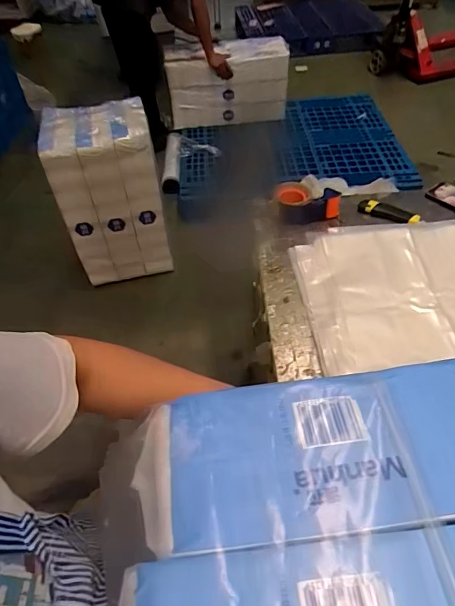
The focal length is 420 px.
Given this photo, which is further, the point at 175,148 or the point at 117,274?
the point at 175,148

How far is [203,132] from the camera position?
2708 millimetres

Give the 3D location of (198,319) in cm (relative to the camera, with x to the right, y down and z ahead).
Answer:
(-14.6, 8.1, 207.6)

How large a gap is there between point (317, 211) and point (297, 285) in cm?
24.1

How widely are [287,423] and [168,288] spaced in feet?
5.966

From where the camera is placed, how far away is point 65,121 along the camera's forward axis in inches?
61.13

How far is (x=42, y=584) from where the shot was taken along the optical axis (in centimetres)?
26.3

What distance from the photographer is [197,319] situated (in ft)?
6.804

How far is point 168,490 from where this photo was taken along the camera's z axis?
1.099ft

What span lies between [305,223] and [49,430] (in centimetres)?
82.9

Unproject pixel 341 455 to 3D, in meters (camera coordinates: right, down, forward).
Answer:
(0.092, 0.122, 0.335)

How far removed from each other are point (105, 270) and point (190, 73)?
139.9 cm

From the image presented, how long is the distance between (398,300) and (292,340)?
229 millimetres

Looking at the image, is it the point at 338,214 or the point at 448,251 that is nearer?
the point at 448,251

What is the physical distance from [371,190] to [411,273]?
0.380 metres

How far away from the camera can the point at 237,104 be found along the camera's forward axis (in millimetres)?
2667

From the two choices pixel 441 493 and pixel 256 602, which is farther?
pixel 441 493

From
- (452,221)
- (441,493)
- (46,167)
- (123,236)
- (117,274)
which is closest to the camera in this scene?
(441,493)

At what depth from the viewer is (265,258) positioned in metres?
0.937

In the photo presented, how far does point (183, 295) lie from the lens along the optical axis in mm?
2072

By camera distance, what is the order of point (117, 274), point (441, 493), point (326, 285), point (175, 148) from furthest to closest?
point (175, 148), point (117, 274), point (326, 285), point (441, 493)

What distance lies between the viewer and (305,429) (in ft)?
1.145

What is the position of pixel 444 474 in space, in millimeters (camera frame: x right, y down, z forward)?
(169, 134, 326)
